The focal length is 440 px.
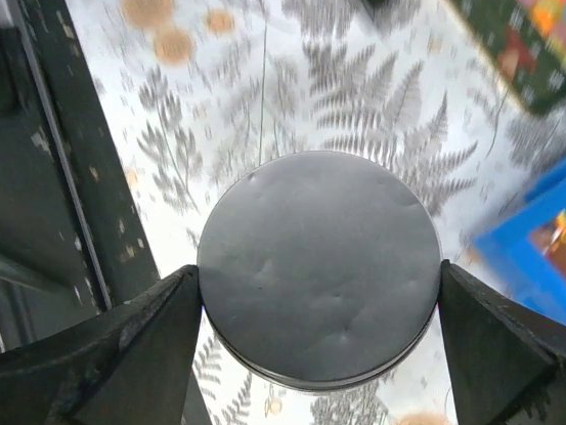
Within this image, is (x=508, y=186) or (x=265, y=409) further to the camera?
(x=508, y=186)

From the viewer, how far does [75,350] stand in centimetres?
8.1

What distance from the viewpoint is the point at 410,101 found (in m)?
0.313

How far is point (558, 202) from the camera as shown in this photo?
20.1 cm

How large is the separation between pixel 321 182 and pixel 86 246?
205 millimetres

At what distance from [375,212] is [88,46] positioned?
0.279 m

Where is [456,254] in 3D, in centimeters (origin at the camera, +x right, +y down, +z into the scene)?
(11.6, 2.8, 28.4)

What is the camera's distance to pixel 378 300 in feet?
0.452

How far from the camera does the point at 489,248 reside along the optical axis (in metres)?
0.246

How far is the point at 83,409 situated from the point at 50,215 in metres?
0.254

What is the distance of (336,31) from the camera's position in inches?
13.00

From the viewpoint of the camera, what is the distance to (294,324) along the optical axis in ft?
0.452

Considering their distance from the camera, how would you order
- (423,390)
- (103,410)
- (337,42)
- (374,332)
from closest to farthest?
(103,410), (374,332), (423,390), (337,42)

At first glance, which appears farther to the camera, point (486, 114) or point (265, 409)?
point (486, 114)

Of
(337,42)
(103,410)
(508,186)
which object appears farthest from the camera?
(337,42)

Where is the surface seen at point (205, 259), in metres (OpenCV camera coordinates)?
(-0.025, 0.016, 0.148)

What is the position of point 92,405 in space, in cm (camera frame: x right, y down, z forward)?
(-3.3, 3.4, 7.9)

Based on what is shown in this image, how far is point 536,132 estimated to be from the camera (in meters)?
0.304

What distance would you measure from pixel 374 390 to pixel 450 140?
0.578ft

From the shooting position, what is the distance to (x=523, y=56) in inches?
11.20

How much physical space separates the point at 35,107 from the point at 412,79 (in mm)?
267

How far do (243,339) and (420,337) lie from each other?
56 mm

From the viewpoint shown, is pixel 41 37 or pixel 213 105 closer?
pixel 213 105
